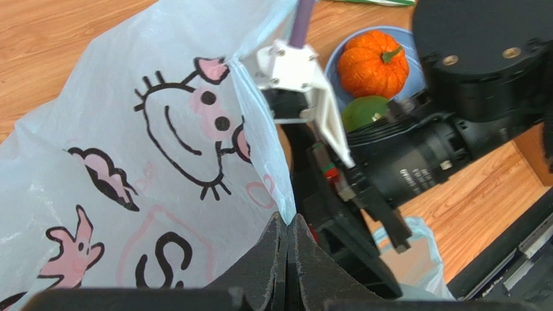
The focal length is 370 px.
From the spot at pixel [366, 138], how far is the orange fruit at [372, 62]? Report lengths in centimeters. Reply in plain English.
The 3D distance between the spot at pixel [366, 138] and the orange fruit at [372, 62] comes to 20.3 cm.

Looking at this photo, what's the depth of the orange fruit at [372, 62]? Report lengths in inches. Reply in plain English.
Relative to the camera, the orange fruit at [372, 62] sits at a depth of 15.8 in.

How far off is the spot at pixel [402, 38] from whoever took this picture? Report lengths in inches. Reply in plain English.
From the lens, the spot at pixel [402, 38] is about 18.2 in away.

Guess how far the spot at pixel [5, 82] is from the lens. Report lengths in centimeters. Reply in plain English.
The camera is separated from the spot at pixel [5, 82] by 35.7 cm.

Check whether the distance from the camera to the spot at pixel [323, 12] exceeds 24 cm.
Yes

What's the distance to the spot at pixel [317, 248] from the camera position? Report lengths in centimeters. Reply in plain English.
Relative to the camera, the spot at pixel [317, 248] sits at a depth of 10.8 cm.

